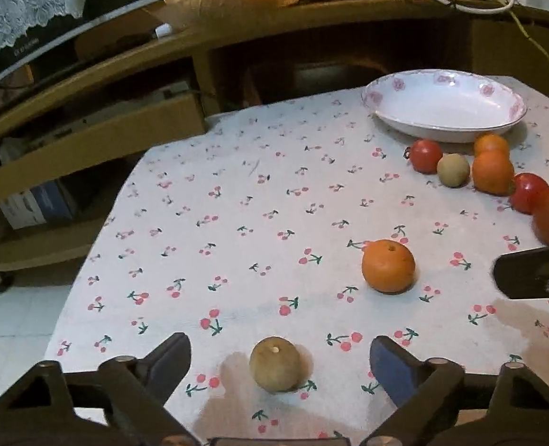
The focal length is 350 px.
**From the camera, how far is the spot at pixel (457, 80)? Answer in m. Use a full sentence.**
The depth of the spot at pixel (457, 80) is 0.377 metres.

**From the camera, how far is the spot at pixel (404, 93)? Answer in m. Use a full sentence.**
The depth of the spot at pixel (404, 93) is 0.393 metres.

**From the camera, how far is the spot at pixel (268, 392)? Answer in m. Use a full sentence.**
The depth of the spot at pixel (268, 392) is 0.160 metres.

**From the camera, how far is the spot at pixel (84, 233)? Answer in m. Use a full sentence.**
The depth of the spot at pixel (84, 233) is 0.595 metres.

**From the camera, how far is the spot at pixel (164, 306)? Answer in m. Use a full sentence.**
The depth of the spot at pixel (164, 306) is 0.220 metres.

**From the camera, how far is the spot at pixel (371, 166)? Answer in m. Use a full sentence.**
The depth of the spot at pixel (371, 166) is 0.307 metres.

